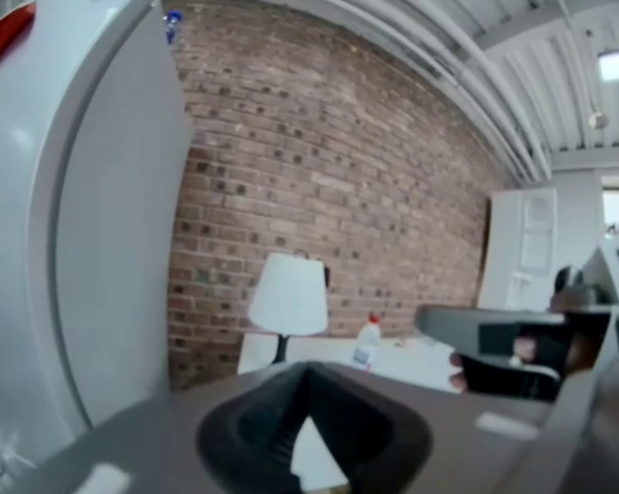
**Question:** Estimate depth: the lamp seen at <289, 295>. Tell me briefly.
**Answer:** Measured from the camera, the lamp seen at <289, 295> is 42.1 cm away.

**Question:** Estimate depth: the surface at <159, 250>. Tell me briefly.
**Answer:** Measured from the camera, the surface at <159, 250> is 48.3 cm away.

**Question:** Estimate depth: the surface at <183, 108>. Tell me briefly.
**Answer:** Measured from the camera, the surface at <183, 108> is 42.7 cm away.

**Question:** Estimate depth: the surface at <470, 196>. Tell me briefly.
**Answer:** Measured from the camera, the surface at <470, 196> is 124.9 cm away.

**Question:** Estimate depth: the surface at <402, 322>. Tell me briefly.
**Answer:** Measured from the camera, the surface at <402, 322> is 103.1 cm away.

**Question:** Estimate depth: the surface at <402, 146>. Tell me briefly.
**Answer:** Measured from the camera, the surface at <402, 146> is 97.6 cm away.

